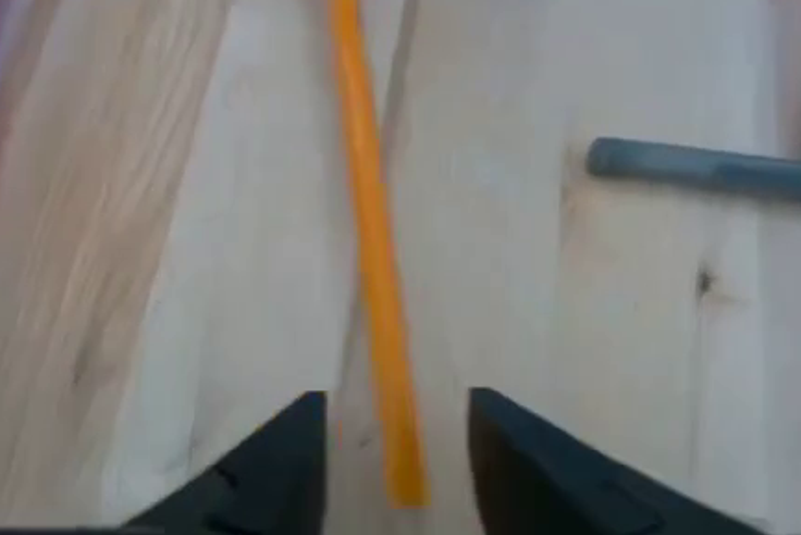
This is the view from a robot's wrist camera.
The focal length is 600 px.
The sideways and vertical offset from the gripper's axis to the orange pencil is 0.8 centimetres left and 5.3 centimetres up.
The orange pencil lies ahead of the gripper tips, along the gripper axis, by 5.4 centimetres.
